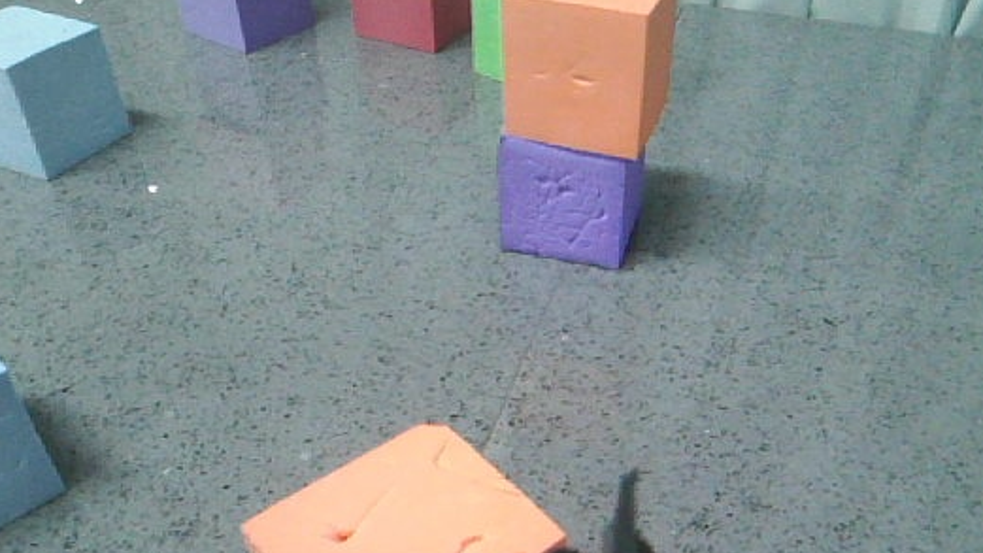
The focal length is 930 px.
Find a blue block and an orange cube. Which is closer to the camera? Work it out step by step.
Blue block: pixel (53, 106), depth: about 47.1 cm
Orange cube: pixel (585, 17), depth: about 36.4 cm
Comparison: 36.4 < 47.1
Closer: orange cube
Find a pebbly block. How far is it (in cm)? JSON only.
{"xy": [570, 201], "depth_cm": 41.9}
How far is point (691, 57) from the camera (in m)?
0.625
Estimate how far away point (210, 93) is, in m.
0.558
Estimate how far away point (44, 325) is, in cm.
39.3
